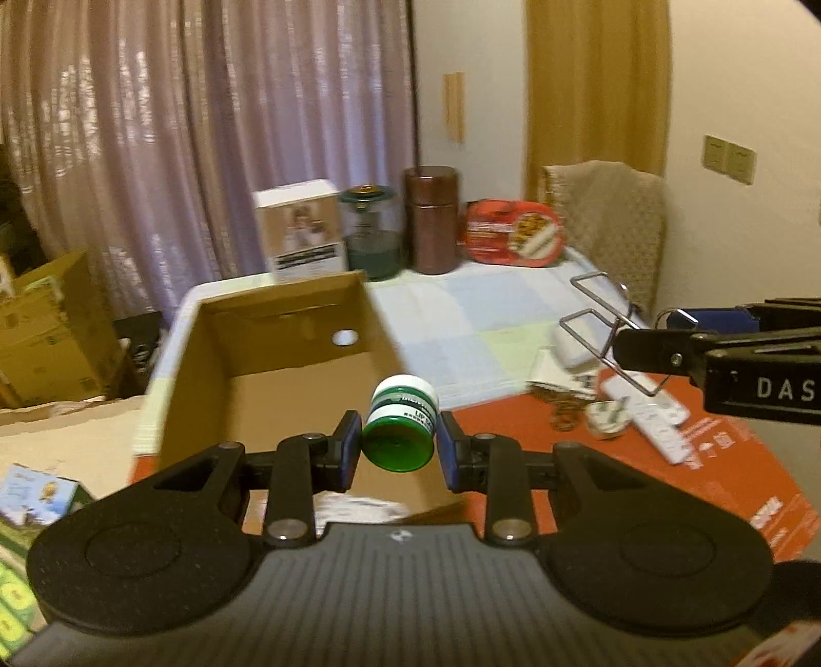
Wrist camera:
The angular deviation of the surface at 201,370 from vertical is 0°.
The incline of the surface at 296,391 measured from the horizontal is 1°.
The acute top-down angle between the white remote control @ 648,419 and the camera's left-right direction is 68°.
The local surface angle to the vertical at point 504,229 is 16°.
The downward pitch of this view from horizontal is 36°.
